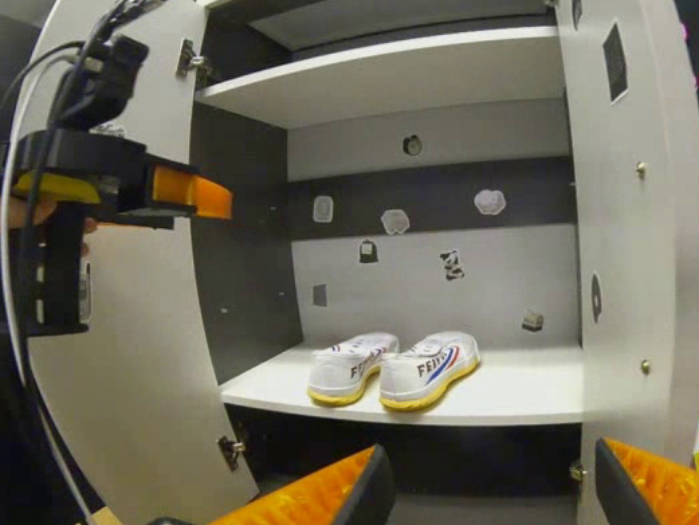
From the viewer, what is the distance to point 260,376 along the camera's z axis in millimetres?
642

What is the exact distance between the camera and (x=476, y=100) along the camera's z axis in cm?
61.9

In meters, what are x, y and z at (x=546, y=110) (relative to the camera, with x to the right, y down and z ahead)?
(0.306, -0.284, 0.599)

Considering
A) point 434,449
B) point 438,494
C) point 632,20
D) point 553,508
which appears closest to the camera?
point 632,20

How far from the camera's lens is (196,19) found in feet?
1.646

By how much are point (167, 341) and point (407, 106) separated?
0.535m

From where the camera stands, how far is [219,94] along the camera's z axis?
54.7 cm

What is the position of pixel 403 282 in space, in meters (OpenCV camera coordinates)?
(0.092, 0.039, 0.732)

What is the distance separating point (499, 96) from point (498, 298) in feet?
1.236

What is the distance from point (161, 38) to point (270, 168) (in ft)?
1.119

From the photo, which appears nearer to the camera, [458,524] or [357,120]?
[458,524]

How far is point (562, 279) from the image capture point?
0.623 metres

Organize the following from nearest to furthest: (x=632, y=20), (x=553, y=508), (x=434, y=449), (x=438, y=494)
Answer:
(x=632, y=20)
(x=553, y=508)
(x=438, y=494)
(x=434, y=449)

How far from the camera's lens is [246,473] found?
598mm

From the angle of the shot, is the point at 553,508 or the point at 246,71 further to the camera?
the point at 246,71

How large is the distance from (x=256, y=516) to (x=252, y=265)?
24.25 inches

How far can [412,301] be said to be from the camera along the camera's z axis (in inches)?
28.75

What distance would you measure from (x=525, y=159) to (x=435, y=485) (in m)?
0.604

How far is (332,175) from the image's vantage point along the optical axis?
76.2 centimetres

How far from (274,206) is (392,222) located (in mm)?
216

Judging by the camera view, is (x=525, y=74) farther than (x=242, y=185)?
No

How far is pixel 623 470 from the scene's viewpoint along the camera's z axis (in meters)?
0.100

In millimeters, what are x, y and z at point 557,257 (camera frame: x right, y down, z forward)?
(329, -8, 622)
